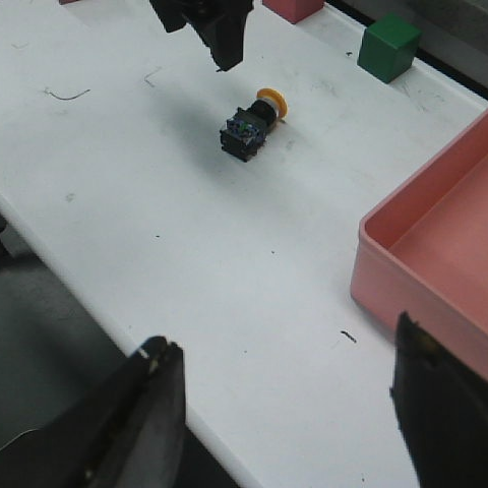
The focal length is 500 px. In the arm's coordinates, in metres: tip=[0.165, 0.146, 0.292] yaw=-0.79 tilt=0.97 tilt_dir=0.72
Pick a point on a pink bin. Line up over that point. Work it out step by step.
Pink bin: at (486, 246)
Where the gripper would land: below the image
Gap right in the image ~ 0.213 m
Gap up in the image ~ 0.217 m
Image right, in the arm's axes = (cos(yaw), sin(yaw)) = (cos(-0.79), sin(-0.79)) = (0.704, -0.710)
Image up, in the arm's axes = (-sin(yaw), cos(yaw)) = (0.710, 0.704)
Move = gap right * image right + gap up * image up = 0.213 * (0.704, -0.710) + 0.217 * (0.710, 0.704) = (0.304, 0.002) m
Target = tip + move = (0.165, 0.146) + (0.304, 0.002) = (0.469, 0.148) m
Length of the move = sqrt(0.304**2 + 0.002**2) = 0.304 m
Lined up before moving (within 0.02 m)? 0.304 >= 0.02, so no
